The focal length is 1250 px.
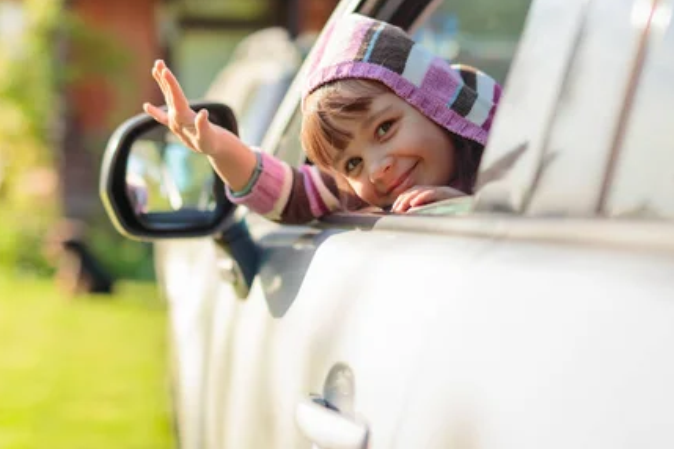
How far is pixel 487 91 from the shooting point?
7.45 feet

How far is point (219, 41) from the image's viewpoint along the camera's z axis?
15073 mm

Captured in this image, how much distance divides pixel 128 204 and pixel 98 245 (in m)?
9.82

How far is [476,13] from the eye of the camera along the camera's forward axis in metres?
2.63

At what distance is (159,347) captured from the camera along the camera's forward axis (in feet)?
28.1

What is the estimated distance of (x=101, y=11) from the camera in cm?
1482

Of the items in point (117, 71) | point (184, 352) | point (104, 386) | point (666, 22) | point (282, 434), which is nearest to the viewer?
point (666, 22)

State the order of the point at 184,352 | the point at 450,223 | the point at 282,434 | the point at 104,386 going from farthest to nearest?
the point at 104,386, the point at 184,352, the point at 282,434, the point at 450,223

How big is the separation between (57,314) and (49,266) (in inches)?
99.1

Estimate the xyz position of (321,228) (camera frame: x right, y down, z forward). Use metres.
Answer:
(-0.03, 0.01, 2.18)

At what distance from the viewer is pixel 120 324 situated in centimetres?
952

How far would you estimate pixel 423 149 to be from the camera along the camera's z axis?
6.88 feet

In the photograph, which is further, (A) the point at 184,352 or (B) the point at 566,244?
(A) the point at 184,352

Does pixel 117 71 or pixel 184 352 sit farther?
pixel 117 71

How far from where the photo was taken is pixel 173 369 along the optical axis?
4.21m

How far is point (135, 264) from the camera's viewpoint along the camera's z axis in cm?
1204

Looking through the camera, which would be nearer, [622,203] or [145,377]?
[622,203]

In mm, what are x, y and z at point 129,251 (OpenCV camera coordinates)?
(-2014, 267, 12132)

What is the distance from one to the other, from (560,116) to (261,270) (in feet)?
3.72

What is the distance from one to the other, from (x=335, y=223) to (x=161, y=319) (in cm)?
788

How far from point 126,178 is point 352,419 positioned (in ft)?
3.75

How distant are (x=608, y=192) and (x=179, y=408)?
2683 millimetres

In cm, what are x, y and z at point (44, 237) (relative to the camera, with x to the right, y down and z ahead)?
(-295, 13, 1261)
